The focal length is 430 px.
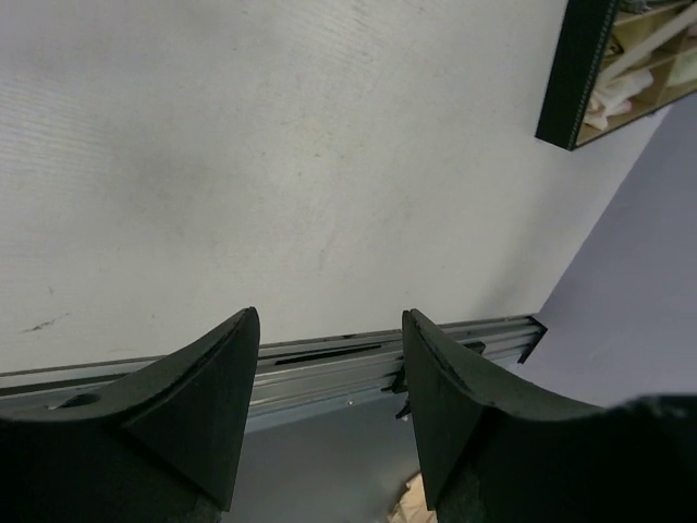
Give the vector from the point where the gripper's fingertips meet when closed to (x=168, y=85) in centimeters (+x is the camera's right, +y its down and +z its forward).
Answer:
(-9.9, -12.3, 10.0)

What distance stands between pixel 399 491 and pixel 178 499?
3.181 ft

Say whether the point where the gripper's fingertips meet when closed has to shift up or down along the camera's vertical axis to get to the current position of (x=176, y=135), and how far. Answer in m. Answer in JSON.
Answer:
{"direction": "up", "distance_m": 0.099}

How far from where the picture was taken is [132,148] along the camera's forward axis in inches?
10.09

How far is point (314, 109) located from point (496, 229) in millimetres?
330

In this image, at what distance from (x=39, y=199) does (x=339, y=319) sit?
0.294 m

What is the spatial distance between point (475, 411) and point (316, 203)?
0.307 m

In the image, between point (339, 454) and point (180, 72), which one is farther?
point (339, 454)

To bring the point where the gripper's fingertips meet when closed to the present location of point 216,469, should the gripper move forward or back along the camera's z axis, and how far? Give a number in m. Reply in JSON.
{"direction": "back", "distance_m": 0.049}

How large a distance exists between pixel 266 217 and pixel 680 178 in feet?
2.346

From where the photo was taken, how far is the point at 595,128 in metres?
0.468

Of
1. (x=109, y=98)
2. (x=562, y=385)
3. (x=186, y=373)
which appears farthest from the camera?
(x=562, y=385)

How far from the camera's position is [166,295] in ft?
1.067

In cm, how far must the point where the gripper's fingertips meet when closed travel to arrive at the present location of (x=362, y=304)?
32.6

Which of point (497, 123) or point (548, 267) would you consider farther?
point (548, 267)

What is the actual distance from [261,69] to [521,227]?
0.436 meters

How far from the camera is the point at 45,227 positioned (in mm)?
251

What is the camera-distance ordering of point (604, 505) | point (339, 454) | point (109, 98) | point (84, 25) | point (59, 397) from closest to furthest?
point (604, 505), point (84, 25), point (109, 98), point (59, 397), point (339, 454)

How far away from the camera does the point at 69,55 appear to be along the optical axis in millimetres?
216

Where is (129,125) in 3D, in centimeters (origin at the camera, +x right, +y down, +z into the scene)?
(-12.7, -8.2, 24.9)

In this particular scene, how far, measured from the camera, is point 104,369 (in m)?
0.329

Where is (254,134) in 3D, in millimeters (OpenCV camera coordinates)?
(-64, -91, 296)

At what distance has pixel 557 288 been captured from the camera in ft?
2.743

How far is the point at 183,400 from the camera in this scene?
81mm

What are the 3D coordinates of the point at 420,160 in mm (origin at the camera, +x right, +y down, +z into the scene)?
(70, -100, 404)

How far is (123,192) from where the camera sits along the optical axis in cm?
26.7
